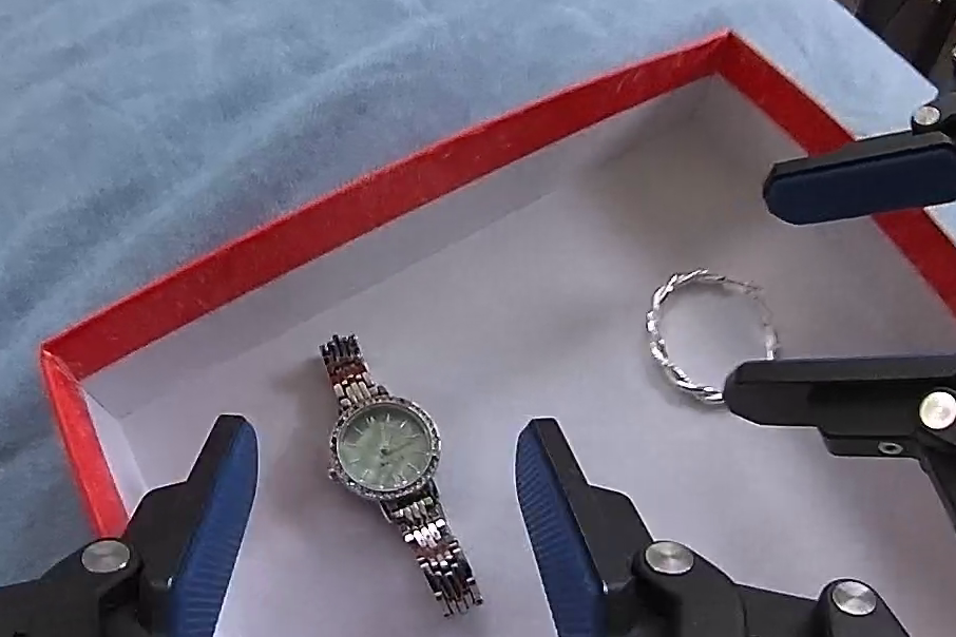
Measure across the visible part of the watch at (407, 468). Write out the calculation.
Actual size ~ 1.9 cm
Endpoints: (369, 500), (439, 443)
Apparent size = sqrt((439 - 369)**2 + (500 - 443)**2) = 90 px
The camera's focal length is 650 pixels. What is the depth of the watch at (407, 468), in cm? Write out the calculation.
Distance from the camera = focal length * actual size / apparent size = 650 * 1.9 / 90 = 13.7 cm
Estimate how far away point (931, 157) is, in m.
0.106
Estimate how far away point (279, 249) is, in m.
0.133
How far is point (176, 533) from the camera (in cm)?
8.4
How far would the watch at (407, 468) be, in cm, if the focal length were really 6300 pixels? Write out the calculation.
Distance from the camera = focal length * actual size / apparent size = 6300 * 1.9 / 90 = 133.0 cm
